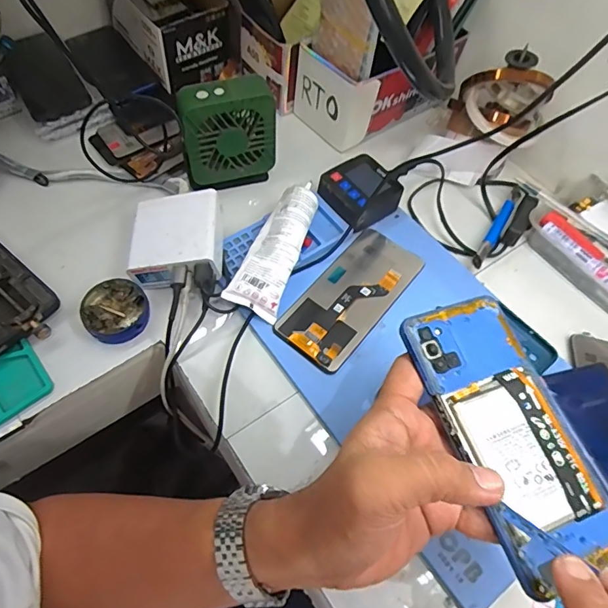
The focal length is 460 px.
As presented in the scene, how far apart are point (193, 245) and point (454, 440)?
0.270 metres

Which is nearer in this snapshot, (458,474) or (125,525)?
(458,474)

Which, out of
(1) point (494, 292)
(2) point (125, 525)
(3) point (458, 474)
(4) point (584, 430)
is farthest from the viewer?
(1) point (494, 292)

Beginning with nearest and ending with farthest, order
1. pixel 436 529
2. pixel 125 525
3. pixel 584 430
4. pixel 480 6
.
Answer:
pixel 436 529 < pixel 125 525 < pixel 584 430 < pixel 480 6

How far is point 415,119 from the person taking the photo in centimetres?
60.9

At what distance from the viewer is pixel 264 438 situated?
38.7cm

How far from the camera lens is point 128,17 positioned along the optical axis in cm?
58.4

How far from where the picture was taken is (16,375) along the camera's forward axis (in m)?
0.382

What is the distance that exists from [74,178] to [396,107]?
1.281 ft

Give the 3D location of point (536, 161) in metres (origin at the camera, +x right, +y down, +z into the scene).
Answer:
(0.265, -0.165, 0.564)

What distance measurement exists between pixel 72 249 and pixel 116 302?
0.283ft

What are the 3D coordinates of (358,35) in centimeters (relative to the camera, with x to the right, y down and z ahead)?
(5.2, -26.5, 46.1)

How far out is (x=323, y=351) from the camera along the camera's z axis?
41.7 cm

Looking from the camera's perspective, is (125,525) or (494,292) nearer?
(125,525)

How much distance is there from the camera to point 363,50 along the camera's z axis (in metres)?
0.470

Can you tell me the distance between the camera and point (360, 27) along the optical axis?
45.4cm

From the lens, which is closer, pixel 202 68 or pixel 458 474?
pixel 458 474

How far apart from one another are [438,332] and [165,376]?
0.246 m

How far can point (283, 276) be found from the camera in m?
0.431

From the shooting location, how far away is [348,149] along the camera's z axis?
1.883ft

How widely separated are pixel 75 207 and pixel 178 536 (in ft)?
1.212

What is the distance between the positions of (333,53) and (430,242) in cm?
22.9

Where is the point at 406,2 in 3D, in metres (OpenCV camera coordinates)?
(0.102, -0.308, 0.485)
